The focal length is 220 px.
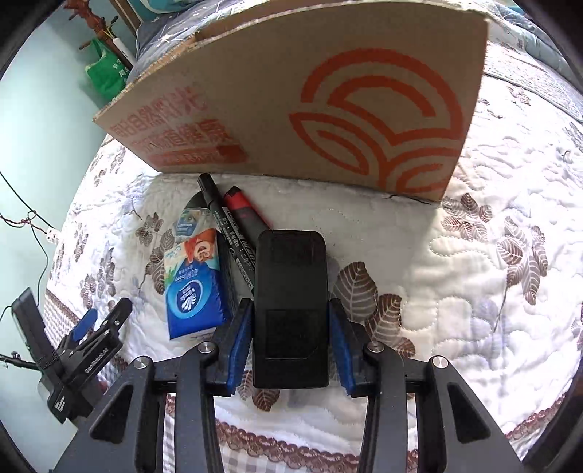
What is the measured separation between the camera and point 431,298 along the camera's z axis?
11.3cm

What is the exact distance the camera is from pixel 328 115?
10.0 centimetres

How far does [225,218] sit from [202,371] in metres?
0.121

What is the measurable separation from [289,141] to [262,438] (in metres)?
0.198

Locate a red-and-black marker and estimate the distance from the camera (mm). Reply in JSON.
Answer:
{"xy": [244, 209], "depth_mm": 171}

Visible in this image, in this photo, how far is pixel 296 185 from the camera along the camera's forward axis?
6.84 inches

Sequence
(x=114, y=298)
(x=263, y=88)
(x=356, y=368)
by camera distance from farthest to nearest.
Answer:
(x=114, y=298)
(x=263, y=88)
(x=356, y=368)

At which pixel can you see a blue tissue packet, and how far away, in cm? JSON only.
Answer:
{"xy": [195, 287], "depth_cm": 13.7}

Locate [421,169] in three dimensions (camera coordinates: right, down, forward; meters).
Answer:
(0.078, -0.046, 0.109)

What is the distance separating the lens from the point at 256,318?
0.367ft

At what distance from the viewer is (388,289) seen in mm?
125

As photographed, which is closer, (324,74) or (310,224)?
(324,74)

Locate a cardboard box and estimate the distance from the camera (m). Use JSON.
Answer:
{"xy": [292, 102], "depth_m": 0.098}

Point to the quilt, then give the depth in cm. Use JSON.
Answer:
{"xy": [473, 254], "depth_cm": 10.9}

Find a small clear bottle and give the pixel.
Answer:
(192, 215)

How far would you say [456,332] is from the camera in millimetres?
100

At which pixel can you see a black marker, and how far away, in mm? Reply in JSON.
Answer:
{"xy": [228, 233], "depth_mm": 159}

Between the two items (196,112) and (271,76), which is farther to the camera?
(196,112)

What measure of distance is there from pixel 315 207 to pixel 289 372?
0.112 metres

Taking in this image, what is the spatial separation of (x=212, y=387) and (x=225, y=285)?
0.278 ft

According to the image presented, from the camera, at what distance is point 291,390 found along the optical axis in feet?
0.399

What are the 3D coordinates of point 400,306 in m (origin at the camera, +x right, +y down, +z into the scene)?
(0.067, 0.034, 0.118)

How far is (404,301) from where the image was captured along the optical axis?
11.9 centimetres
